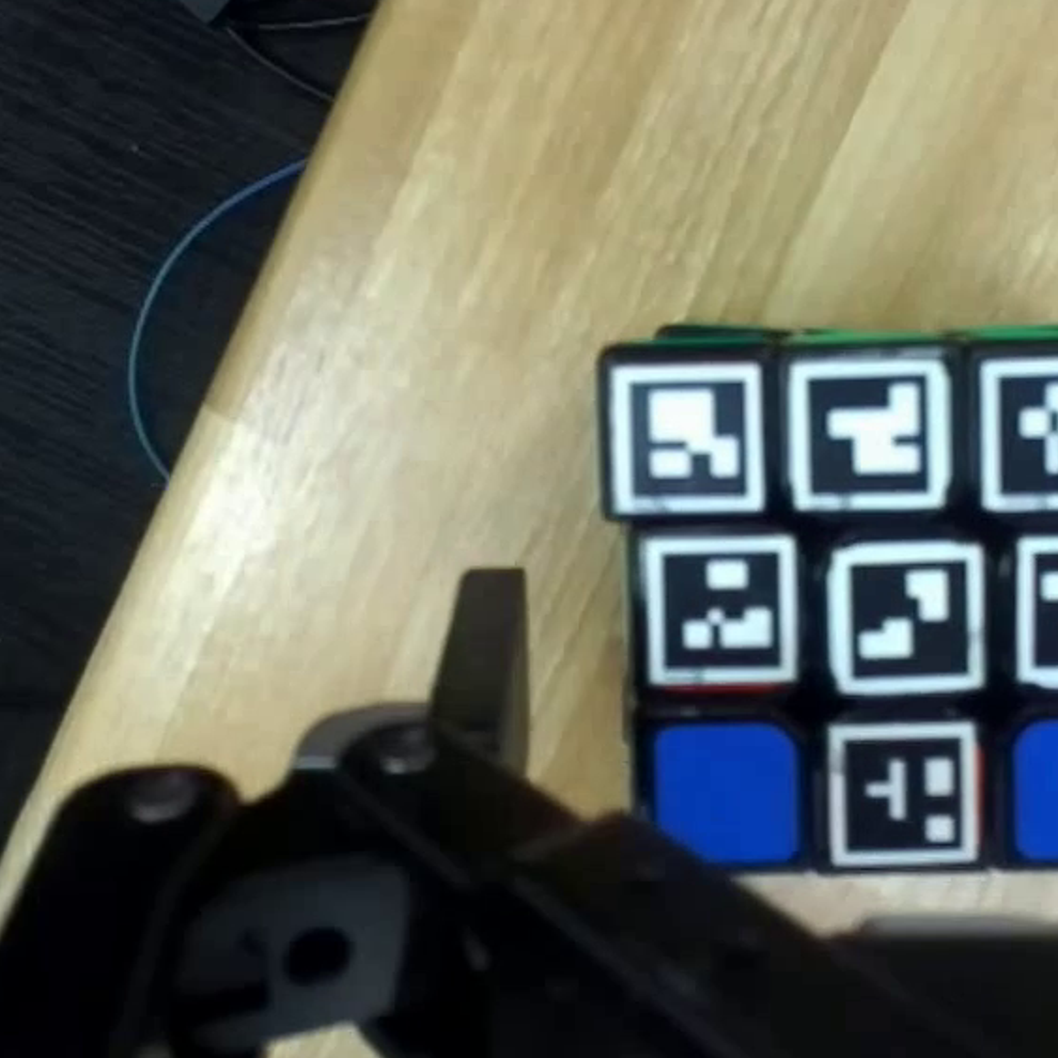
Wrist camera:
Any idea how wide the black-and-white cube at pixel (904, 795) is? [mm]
15 millimeters
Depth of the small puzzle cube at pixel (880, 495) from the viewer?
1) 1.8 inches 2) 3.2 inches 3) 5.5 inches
3) 5.5 inches
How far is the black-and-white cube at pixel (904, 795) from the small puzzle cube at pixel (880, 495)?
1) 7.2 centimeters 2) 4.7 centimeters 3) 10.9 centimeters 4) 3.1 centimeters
4) 3.1 centimeters
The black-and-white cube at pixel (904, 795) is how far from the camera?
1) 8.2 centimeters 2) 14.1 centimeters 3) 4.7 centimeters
2) 14.1 centimeters
